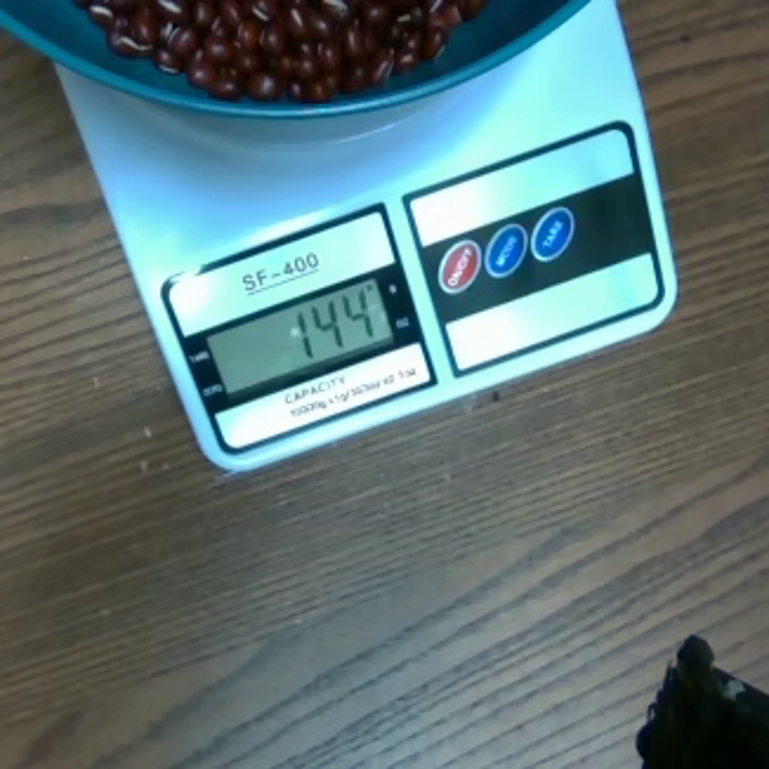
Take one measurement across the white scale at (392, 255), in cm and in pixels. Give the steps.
True span: about 15.2 cm
Edge pixels: (136, 275), (642, 107)
Span in the image = sqrt((642 - 136)^2 + (275 - 107)^2) = 533 px
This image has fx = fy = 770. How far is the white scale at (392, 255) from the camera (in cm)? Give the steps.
Depth = focal length * true span / span in the image = 770 * 15.2 / 533 = 22.0 cm
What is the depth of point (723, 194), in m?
0.24
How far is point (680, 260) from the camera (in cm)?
24.5
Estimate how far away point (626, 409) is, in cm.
25.2
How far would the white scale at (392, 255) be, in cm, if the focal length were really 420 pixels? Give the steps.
Depth = focal length * true span / span in the image = 420 * 15.2 / 533 = 12.0 cm
